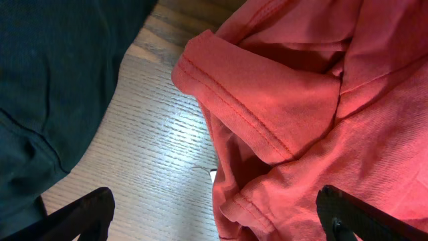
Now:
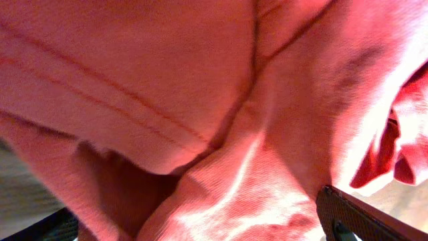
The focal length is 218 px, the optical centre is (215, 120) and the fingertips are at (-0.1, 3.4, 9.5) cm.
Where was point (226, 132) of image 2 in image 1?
[304, 152]
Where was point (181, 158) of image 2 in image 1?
[276, 158]
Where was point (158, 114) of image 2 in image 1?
[271, 134]
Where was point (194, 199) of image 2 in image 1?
[276, 179]
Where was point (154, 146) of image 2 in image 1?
[265, 147]
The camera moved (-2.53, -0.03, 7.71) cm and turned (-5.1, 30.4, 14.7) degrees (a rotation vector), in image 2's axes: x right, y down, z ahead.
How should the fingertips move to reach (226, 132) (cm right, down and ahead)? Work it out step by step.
In image 1: (304, 152)
Lens distortion: small
With the camera's turn undone = (304, 152) rotated by (5.1, -30.4, -14.7) degrees = (187, 123)
Parallax in x = 187 - 226 = -39 px
Pixels from centre = 187 - 215 = -28 px
Depth = (focal length · move right - pixels from centre · move ahead) / parallax = (218 · (-2.53) - (-28) · 7.71) / (-39) = (-551.54 - (-215.88)) / (-39) = -335.66 / (-39) = 8.6 cm
Right of the camera = (x - centre x) · depth / focal length = (226 - 215) · 8.6 / 218 = 0.4 cm
Down from the camera = (y - centre y) · depth / focal length = (132 - 120) · 8.6 / 218 = 0.5 cm
Offset = (right, down, depth) - fingertips = (0.4, 0.5, 8.6) - (-0.1, 3.4, 9.5) = (0.5, -2.9, -0.9) cm
Between the fingers? no
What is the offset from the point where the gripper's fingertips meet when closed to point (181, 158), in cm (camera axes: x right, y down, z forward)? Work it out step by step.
In image 1: (276, 158)
Lens distortion: small, but the point shifts too little to triangulate reliably
Depth ≈ 8.8 cm
Right of the camera = (x - centre x) · depth / focal length = (181 - 215) · 8.8 / 218 = -1.4 cm
Down from the camera = (y - centre y) · depth / focal length = (158 - 120) · 8.8 / 218 = 1.5 cm
Offset = (right, down, depth) - fingertips = (-1.4, 1.5, 8.8) - (-0.1, 3.4, 9.5) = (-1.3, -1.9, -0.7) cm
Between the fingers? no
